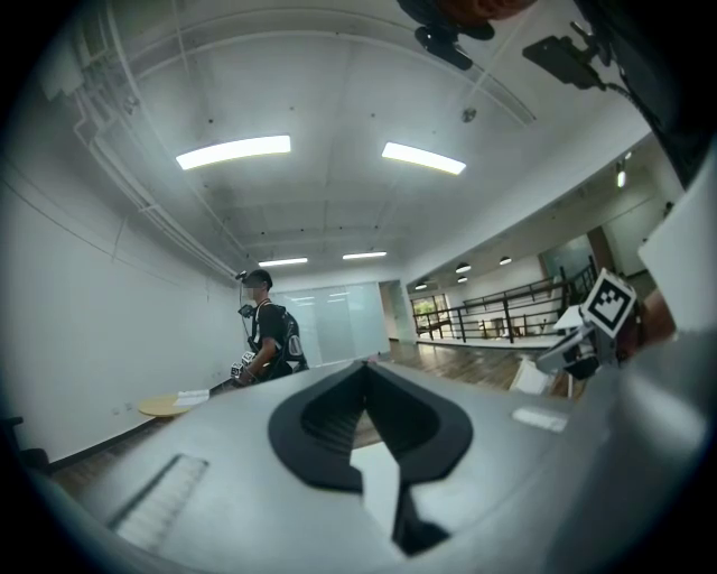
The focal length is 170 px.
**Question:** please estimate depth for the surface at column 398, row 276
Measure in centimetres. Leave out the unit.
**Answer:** 573

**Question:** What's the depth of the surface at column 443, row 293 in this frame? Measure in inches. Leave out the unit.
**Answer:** 220

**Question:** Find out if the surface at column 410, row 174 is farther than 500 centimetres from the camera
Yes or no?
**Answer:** no

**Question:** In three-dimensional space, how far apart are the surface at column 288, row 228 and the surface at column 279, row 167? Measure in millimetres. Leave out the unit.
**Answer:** 1752

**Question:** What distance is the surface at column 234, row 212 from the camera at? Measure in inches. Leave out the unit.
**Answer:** 111

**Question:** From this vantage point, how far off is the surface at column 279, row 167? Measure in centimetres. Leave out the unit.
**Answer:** 220

